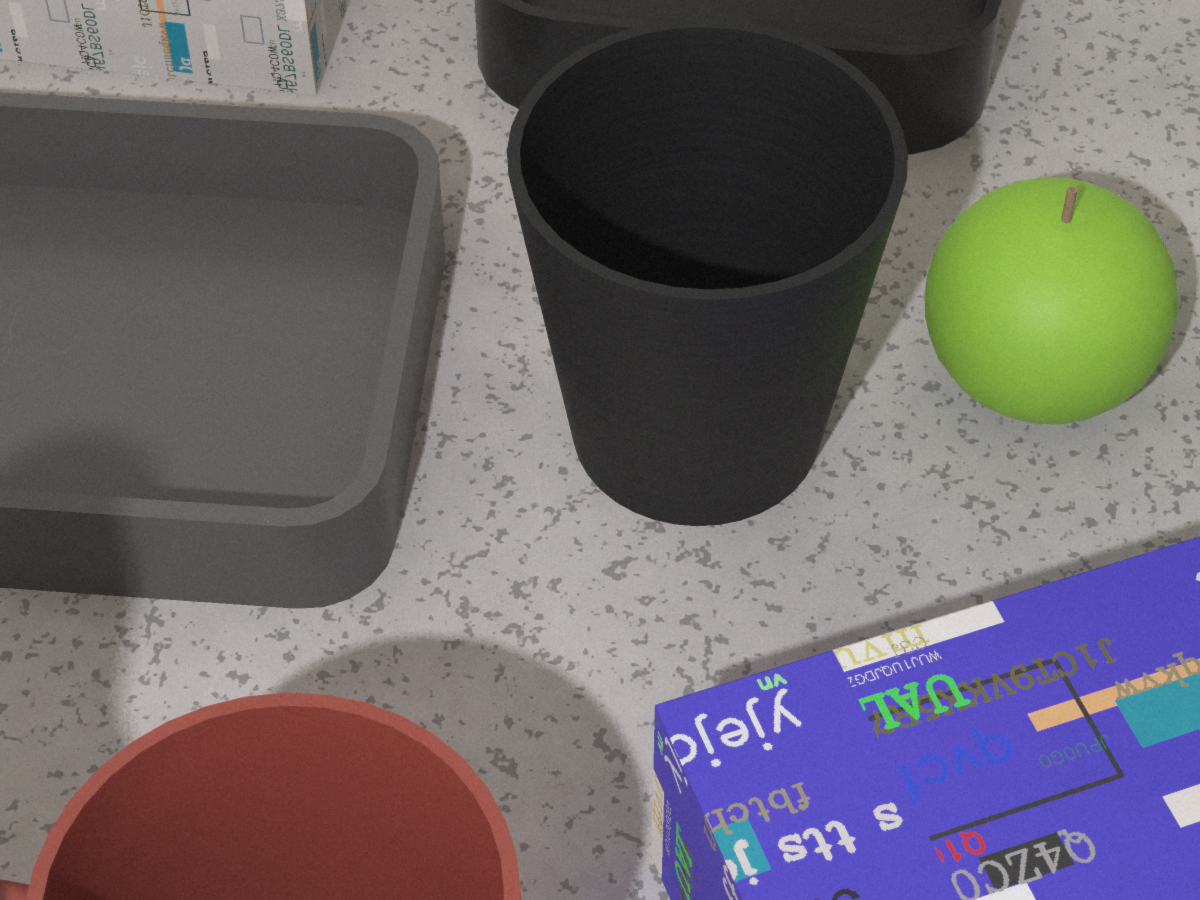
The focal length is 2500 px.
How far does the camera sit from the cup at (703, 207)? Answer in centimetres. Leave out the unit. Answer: 63.2
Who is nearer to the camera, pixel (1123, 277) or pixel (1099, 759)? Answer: pixel (1099, 759)
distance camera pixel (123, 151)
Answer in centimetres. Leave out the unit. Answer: 68.5
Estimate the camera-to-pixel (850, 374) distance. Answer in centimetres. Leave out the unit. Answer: 65.7
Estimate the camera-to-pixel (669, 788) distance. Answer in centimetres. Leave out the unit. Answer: 52.6
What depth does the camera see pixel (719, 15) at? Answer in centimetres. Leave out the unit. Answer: 74.2
